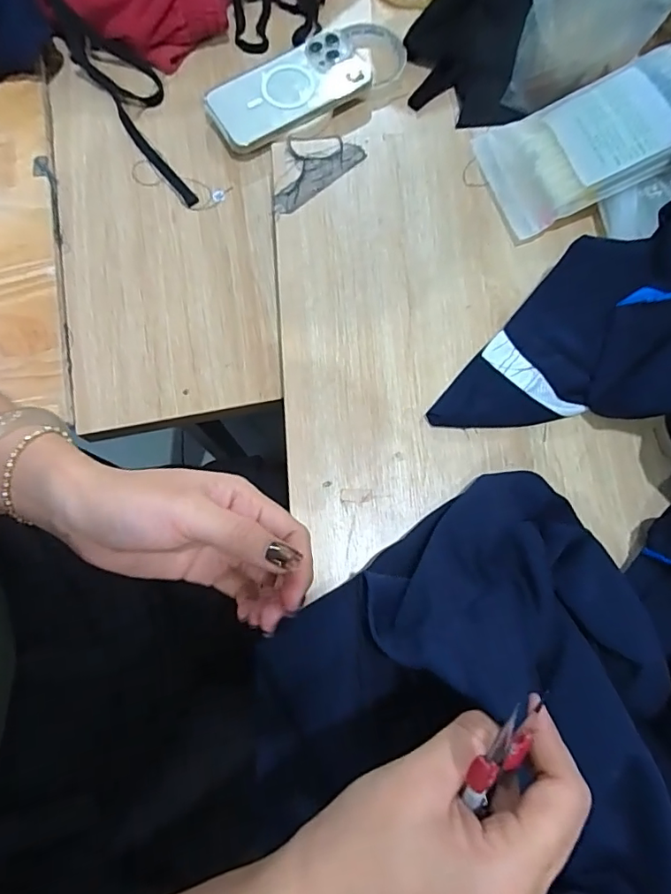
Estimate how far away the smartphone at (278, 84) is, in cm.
51.0
